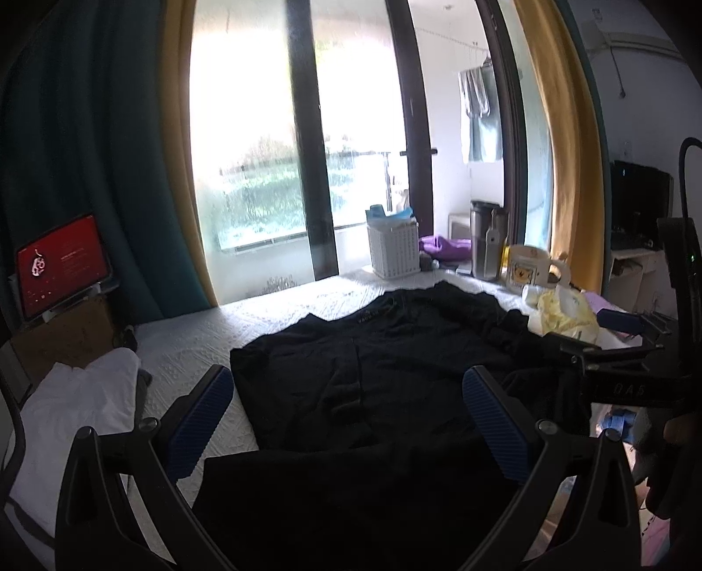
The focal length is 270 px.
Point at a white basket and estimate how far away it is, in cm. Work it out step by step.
Position in the image: (393, 246)
Opposite edges: (392, 227), (397, 277)
Apparent size = sqrt((397 - 392)**2 + (277 - 227)**2) = 50 px
Real size ~ 11.7 cm
Distance = focal length * real size / apparent size = 270 * 11.7 / 50 = 63.2 cm
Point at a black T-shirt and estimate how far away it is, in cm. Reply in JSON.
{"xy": [374, 468], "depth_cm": 20.4}
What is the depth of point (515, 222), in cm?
106.2
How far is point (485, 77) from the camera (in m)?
1.31
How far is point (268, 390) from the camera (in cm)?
32.7
